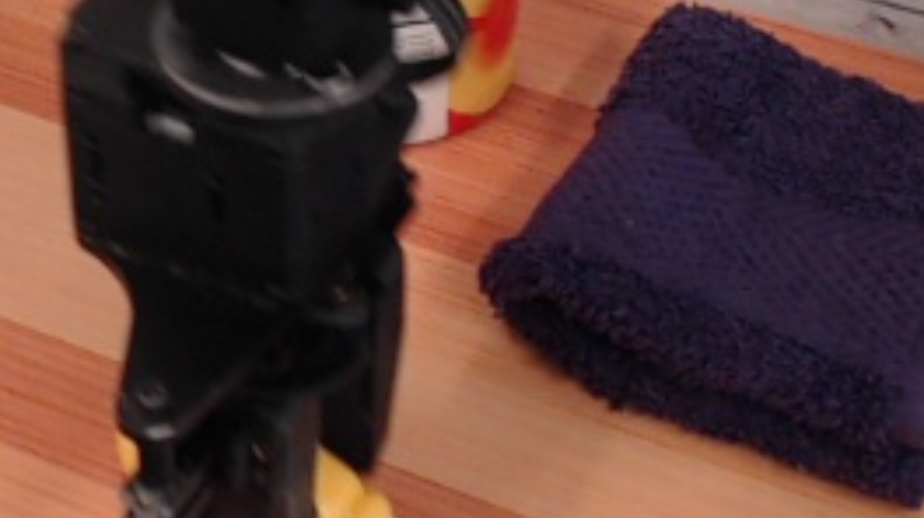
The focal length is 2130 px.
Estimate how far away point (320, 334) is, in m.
0.400
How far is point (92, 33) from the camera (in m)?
0.354
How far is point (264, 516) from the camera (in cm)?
38.5
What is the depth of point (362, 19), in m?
0.343
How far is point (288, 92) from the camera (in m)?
0.338
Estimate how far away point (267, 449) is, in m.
0.371
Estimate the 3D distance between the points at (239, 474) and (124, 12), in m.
0.085
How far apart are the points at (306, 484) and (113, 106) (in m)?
0.081
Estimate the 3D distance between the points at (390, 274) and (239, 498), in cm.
5.1
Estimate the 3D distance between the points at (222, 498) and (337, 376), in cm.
3.5
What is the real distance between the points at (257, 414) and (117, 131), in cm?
5.4
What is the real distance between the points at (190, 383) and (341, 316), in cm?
6.1
